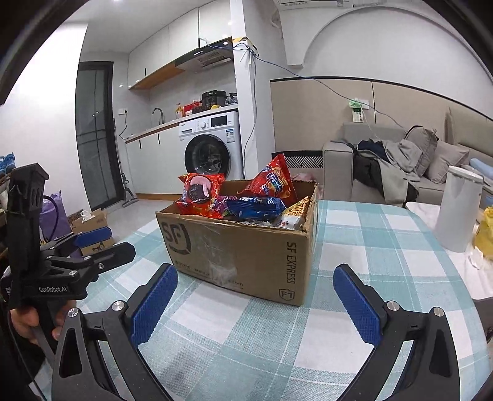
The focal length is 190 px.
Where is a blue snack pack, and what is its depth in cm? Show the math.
Location: (262, 209)
Opposite edges: (227, 208), (284, 209)
Apparent size = √((284 - 227)² + (209 - 208)²) = 57 px
Actual size ≈ 8.0 cm
Distance from the camera = focal length × actual size / apparent size = 190 × 8.0 / 57 = 26.7 cm
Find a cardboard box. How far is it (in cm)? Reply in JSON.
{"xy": [262, 262], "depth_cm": 20.3}
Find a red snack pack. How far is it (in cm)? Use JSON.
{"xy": [273, 181], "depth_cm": 28.9}
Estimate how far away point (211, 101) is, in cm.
173.1
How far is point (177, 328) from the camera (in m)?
0.192
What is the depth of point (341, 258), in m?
0.297
